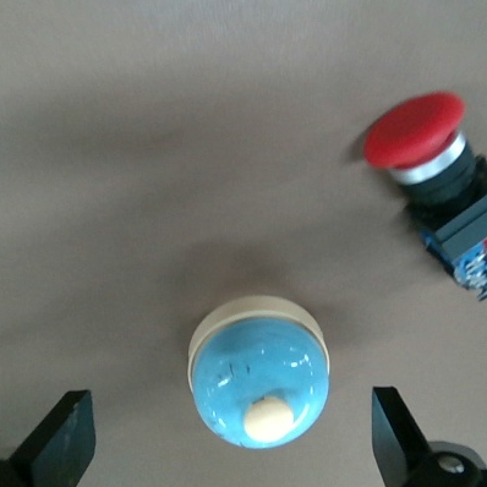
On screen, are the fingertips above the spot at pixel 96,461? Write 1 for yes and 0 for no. 1.
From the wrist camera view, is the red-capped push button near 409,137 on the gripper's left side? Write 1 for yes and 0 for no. 0
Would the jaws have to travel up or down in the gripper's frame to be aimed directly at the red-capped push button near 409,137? Up.
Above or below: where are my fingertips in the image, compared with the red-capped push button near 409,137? Below.
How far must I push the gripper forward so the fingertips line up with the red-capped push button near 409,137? Roughly 0.8 centimetres.
